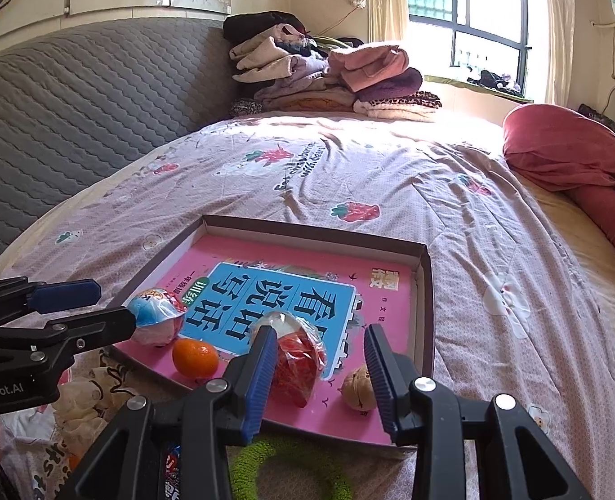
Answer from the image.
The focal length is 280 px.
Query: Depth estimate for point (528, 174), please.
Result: Roughly 53.6 cm
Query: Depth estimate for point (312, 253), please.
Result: Roughly 33.2 cm
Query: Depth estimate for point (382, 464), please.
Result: Roughly 14.2 cm
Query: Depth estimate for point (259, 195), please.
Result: Roughly 46.5 cm
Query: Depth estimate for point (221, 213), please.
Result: Roughly 43.0 cm
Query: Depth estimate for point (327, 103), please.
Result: Roughly 111.0 cm
